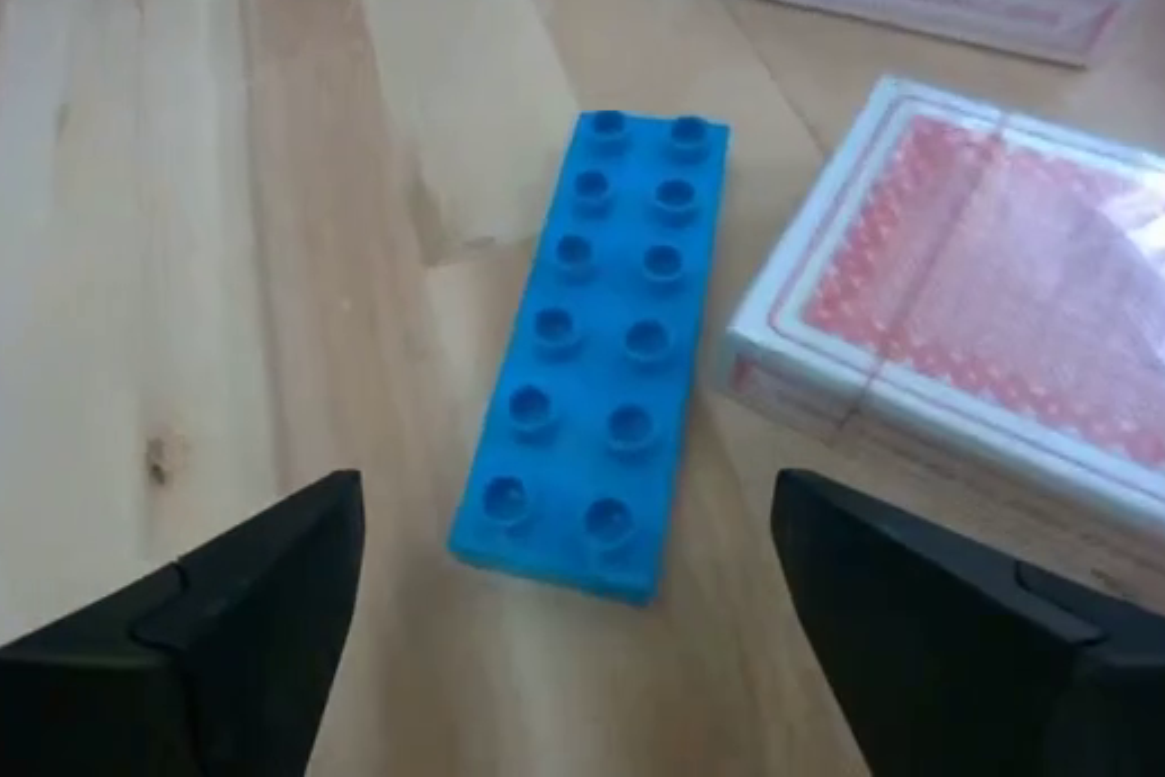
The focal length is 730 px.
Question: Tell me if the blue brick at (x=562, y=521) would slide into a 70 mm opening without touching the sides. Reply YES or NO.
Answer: YES

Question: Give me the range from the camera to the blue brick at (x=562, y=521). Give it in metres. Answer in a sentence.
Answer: The blue brick at (x=562, y=521) lies at roughly 0.112 m from the camera.

